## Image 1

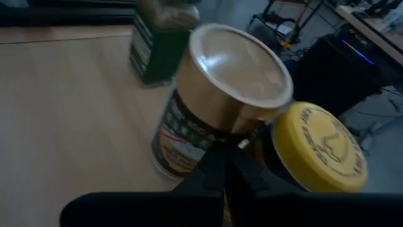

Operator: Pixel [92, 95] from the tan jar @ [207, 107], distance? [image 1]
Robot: Roughly 14.1 cm.
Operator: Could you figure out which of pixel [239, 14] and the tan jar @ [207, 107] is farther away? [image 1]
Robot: Pixel [239, 14].
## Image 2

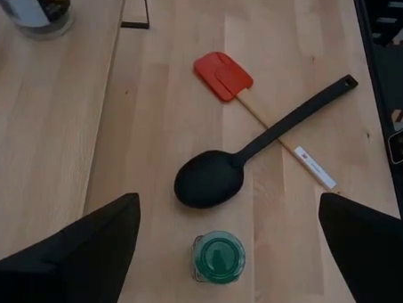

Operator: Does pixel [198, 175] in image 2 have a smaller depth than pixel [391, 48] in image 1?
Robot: Yes.
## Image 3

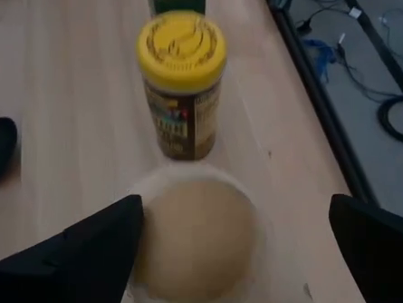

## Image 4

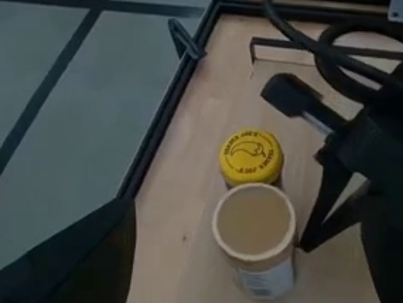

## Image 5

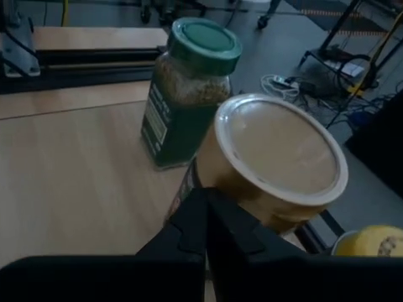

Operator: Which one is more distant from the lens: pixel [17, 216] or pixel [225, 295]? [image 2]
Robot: Pixel [225, 295].
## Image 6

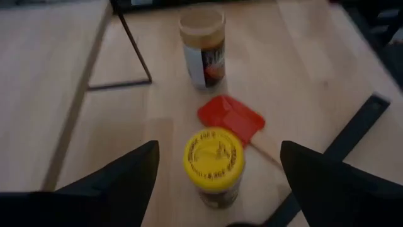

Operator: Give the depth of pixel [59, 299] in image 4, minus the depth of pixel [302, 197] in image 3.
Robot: -32.3 cm.
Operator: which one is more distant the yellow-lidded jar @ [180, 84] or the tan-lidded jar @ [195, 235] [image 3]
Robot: The yellow-lidded jar.
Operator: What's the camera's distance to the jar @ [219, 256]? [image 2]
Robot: Roughly 24.8 cm.
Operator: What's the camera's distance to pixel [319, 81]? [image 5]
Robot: Roughly 235.9 cm.
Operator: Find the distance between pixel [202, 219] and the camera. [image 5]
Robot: Roughly 7.6 cm.
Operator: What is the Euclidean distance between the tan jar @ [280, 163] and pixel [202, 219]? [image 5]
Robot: Roughly 5.5 cm.
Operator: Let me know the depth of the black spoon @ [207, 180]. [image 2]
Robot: Roughly 35.9 cm.
